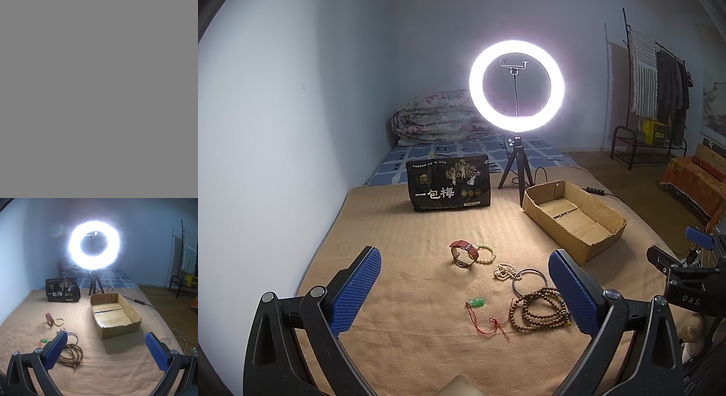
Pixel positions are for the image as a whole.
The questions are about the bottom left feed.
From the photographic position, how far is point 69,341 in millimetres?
314

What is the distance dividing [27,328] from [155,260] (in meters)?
2.21

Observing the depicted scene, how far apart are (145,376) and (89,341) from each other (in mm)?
235

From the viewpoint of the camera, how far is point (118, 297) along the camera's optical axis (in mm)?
542

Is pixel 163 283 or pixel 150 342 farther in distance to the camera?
pixel 163 283

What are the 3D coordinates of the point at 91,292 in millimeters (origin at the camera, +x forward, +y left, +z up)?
(700, 59, 34)

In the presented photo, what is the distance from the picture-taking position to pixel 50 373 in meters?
0.19

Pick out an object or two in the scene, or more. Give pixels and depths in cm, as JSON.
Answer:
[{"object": "cardboard box", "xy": [133, 310], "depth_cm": 39.5}]

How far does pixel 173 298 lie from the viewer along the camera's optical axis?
1.38 meters

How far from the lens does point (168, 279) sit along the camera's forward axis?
5.816ft

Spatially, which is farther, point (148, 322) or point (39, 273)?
point (39, 273)

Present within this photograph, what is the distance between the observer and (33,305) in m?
0.54

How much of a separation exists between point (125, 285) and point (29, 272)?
36.77 inches

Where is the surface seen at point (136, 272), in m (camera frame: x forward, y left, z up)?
(1.790, -0.761, 0.518)

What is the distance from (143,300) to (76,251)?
0.53 meters

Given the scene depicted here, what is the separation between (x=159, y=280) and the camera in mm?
1822

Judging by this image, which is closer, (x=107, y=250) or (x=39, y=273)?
(x=107, y=250)

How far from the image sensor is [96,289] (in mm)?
745
